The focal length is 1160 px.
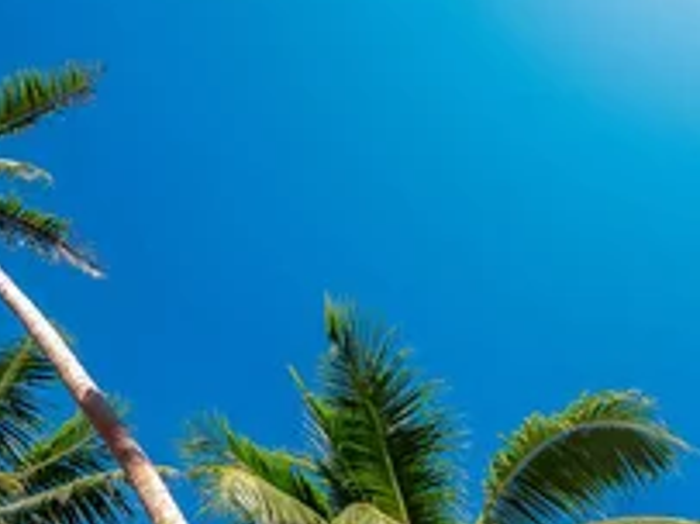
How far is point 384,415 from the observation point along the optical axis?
47.0 ft

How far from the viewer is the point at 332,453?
1455 cm

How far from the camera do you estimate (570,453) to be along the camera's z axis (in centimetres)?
1396

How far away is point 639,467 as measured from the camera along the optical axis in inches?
550

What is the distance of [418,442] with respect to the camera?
14.5 m

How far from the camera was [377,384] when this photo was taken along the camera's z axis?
14.3m

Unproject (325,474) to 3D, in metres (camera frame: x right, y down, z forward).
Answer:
(-0.34, 2.62, 14.54)

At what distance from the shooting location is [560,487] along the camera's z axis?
1420cm

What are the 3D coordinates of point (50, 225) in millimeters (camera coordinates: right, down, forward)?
(-4104, -510, 15476)

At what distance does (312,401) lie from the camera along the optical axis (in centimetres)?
1459

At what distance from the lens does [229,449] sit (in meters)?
13.7
